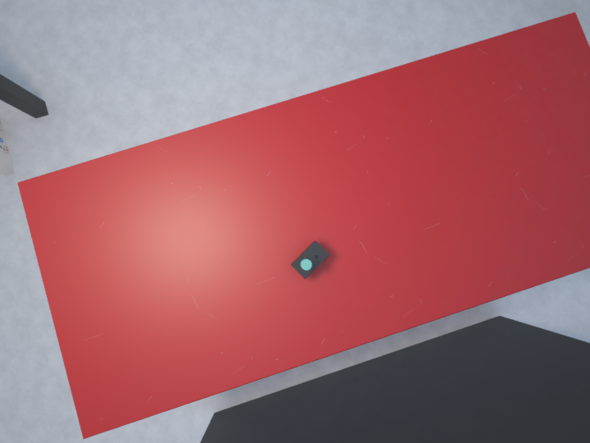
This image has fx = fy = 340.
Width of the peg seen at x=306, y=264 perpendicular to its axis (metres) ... 0.019 m
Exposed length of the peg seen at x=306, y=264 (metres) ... 0.044 m
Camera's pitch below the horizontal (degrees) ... 85°
